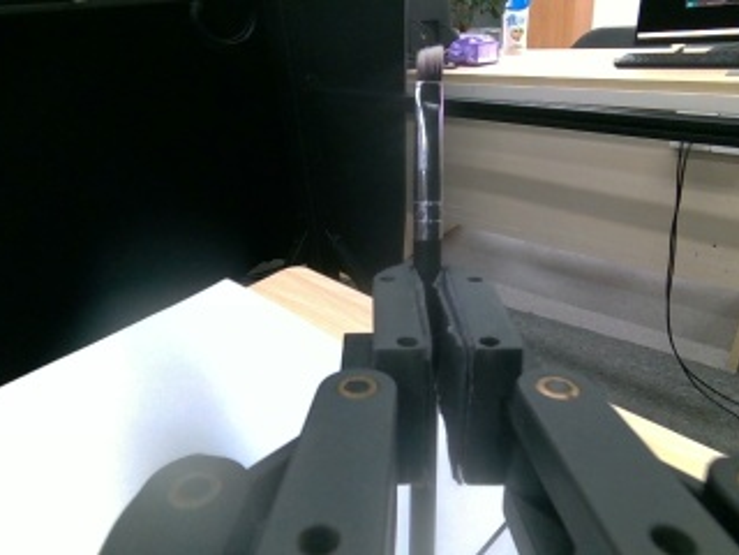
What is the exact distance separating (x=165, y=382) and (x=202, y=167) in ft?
3.259

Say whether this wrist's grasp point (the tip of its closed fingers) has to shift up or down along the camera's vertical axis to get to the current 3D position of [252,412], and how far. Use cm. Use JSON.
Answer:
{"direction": "down", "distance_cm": 10.5}

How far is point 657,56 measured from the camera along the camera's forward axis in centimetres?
128.5

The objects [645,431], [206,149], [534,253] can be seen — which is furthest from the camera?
[534,253]

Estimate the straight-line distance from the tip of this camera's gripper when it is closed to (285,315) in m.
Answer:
0.438

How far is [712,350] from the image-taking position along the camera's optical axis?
1373mm

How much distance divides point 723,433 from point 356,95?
123.0 centimetres

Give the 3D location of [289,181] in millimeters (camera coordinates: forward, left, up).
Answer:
(1593, 251, 303)

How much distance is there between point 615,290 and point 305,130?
43.23 inches

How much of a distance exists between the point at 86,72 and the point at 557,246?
1.284 m

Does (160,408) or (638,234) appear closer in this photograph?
(160,408)

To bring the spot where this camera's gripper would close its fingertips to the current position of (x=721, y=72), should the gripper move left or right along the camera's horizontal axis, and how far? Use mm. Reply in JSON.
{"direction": "right", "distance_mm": 785}

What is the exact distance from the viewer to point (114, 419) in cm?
42.5

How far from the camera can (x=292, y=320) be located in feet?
1.738

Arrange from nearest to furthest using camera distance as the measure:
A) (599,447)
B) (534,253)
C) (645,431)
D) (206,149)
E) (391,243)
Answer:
(599,447)
(645,431)
(206,149)
(391,243)
(534,253)

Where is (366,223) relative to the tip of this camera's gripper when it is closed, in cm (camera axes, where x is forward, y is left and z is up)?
(139.2, 2.1, 16.9)

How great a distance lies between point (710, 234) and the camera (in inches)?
46.75

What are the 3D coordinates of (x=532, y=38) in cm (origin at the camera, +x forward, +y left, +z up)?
(199.5, -65.7, 96.4)

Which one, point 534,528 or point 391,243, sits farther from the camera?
point 391,243

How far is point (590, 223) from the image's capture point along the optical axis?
4.520 feet

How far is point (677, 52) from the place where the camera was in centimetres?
129.4

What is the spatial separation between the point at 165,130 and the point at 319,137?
0.427 metres

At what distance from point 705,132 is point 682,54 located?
0.652m

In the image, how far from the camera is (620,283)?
159.9 cm

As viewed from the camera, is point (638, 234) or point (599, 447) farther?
point (638, 234)

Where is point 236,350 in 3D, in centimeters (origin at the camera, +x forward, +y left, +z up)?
(49.2, 12.9, -7.1)

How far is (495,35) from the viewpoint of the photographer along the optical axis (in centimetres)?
175.6
